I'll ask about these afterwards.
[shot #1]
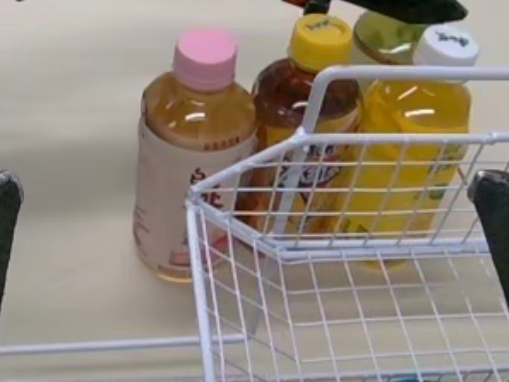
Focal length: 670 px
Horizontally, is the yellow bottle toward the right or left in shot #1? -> right
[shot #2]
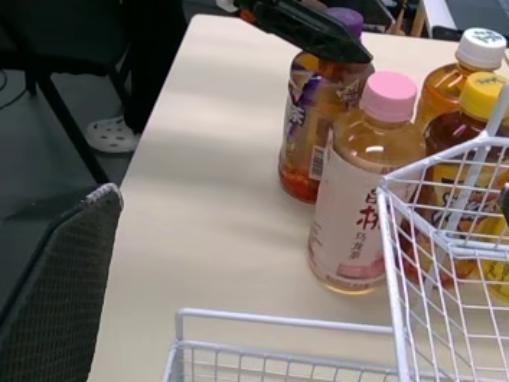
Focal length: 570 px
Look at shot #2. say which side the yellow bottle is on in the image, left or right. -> right
